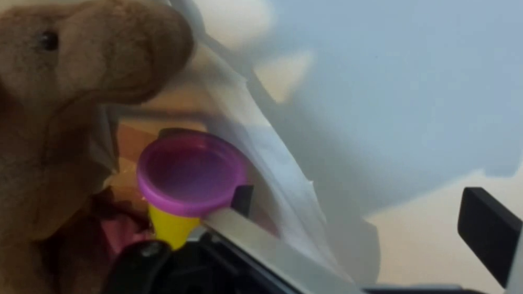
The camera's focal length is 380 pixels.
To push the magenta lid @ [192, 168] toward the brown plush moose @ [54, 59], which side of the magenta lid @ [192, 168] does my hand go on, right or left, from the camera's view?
right
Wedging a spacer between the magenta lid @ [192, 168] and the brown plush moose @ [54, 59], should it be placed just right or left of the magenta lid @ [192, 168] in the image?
left
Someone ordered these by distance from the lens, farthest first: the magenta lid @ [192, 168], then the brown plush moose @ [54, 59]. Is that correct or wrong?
correct
